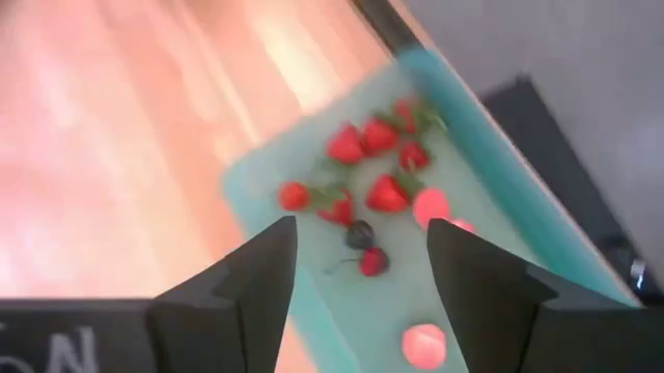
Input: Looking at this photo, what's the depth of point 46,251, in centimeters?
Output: Roughly 33.1cm from the viewpoint.
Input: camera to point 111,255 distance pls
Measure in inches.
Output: About 12.5in from the camera.
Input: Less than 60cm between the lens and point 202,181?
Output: yes
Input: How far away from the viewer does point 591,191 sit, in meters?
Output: Around 0.251m.
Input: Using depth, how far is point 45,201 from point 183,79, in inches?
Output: roughly 7.5in
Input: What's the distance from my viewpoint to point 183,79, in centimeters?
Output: Its depth is about 33.7cm.
